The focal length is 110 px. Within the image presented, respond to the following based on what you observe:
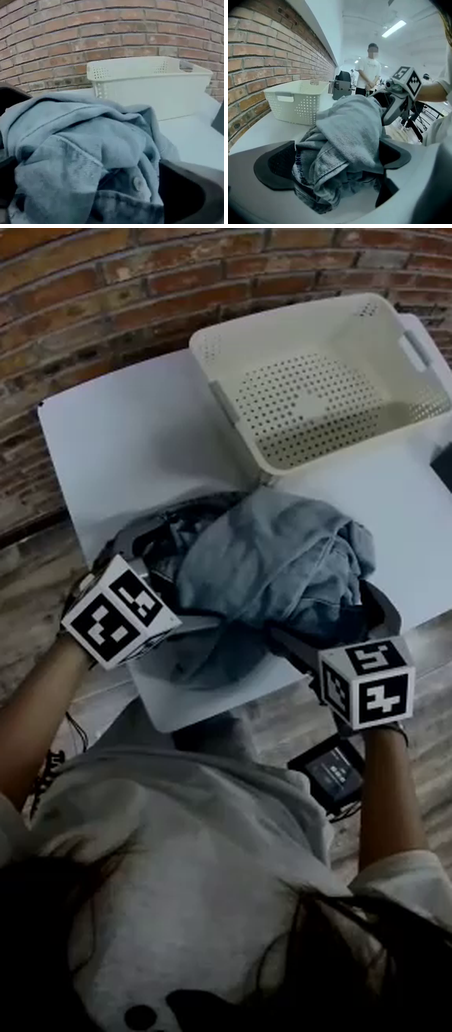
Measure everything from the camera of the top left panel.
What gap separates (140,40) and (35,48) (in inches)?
20.32

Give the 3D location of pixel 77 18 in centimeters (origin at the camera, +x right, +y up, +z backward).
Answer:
(-13.0, 41.2, -36.8)

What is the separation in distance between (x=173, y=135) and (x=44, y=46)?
623 mm

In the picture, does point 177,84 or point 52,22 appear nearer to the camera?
point 177,84

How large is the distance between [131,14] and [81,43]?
0.26 meters

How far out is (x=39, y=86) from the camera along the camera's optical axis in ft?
1.70

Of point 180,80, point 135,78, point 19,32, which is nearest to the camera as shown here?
point 135,78

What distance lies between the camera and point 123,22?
1.332 feet

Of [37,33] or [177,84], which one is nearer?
[177,84]

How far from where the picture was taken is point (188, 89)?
0.27m

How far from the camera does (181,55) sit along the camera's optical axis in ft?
1.68

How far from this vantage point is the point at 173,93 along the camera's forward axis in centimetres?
26.5

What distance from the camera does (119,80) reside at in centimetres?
21.0

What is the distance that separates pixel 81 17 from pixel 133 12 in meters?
0.23

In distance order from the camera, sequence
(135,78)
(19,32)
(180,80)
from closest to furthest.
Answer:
1. (135,78)
2. (180,80)
3. (19,32)

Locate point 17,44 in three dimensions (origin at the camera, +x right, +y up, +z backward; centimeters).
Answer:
(-46.6, 35.5, -36.7)

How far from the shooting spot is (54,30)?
1.234 ft

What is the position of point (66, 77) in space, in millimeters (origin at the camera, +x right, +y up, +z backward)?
(-231, 181, -517)

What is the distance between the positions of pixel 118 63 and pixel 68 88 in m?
0.30

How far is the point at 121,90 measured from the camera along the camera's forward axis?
0.740ft

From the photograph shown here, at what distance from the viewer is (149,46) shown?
1.566 feet

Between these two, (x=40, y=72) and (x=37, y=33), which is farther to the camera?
(x=40, y=72)
